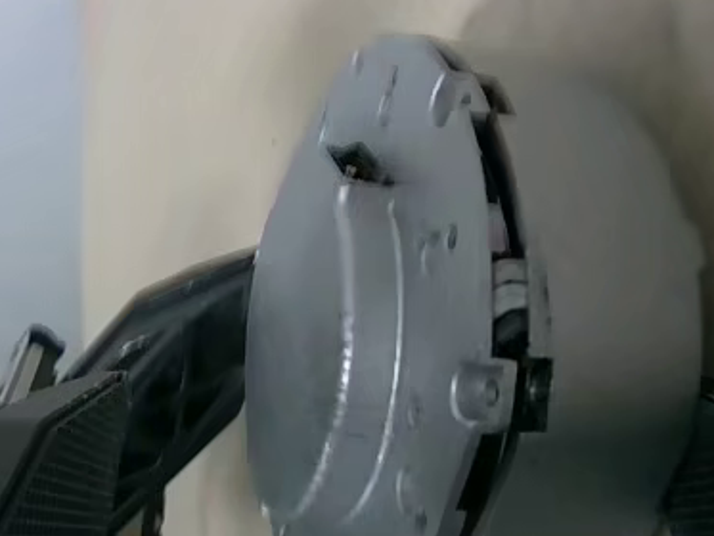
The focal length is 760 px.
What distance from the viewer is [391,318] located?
8.9cm

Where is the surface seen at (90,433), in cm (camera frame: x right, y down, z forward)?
(-2.9, 1.8, 8.1)

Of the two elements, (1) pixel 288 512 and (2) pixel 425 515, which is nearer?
(2) pixel 425 515

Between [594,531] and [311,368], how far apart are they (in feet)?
0.129

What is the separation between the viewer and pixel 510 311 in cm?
7.5

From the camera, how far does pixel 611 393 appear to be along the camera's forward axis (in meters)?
0.080

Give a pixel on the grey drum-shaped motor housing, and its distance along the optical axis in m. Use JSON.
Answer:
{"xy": [590, 328], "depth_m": 0.078}

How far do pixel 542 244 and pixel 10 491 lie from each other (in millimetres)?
55

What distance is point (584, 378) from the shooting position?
3.06 inches

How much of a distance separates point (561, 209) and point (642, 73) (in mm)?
40

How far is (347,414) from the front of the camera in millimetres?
90

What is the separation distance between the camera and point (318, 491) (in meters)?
0.096

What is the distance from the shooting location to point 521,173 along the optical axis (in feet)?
0.262

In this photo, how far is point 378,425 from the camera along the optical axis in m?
0.090

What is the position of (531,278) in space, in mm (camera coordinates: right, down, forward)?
(17, 1, 76)

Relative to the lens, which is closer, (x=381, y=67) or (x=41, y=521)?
(x=41, y=521)

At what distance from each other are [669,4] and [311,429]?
0.073 m
